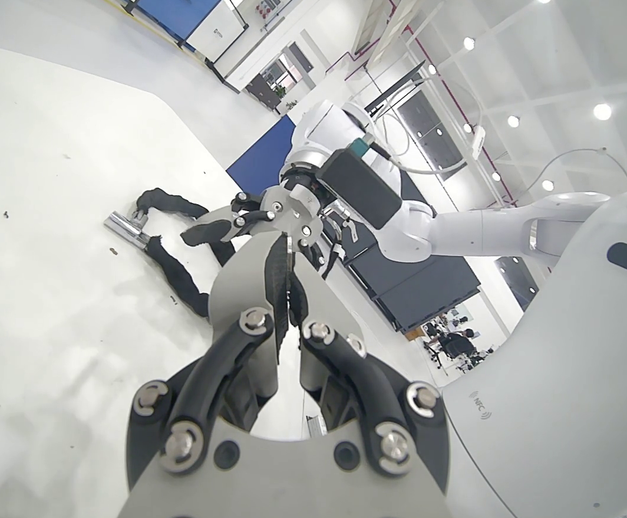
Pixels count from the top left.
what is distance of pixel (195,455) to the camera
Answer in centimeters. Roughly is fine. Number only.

6

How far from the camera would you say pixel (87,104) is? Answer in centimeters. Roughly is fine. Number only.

39

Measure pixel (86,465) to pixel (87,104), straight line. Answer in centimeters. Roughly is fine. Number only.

48

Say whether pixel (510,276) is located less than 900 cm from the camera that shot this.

yes

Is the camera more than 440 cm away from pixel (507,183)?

yes

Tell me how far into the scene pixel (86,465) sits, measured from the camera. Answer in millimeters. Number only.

154

